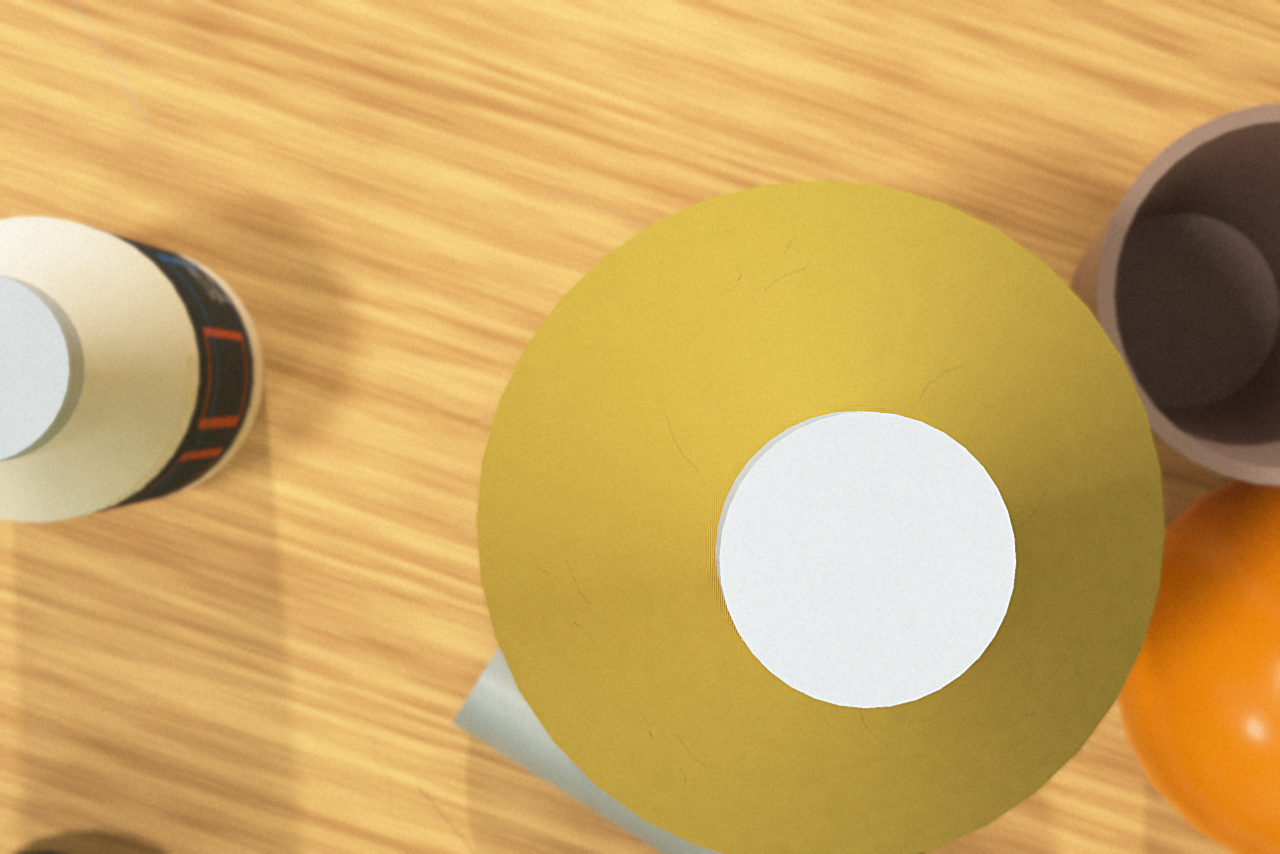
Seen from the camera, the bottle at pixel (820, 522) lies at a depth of 29.9 cm.
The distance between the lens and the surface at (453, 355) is 61.0 cm.
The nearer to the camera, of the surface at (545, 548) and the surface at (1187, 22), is the surface at (545, 548).
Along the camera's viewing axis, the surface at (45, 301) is 46.3 cm out.
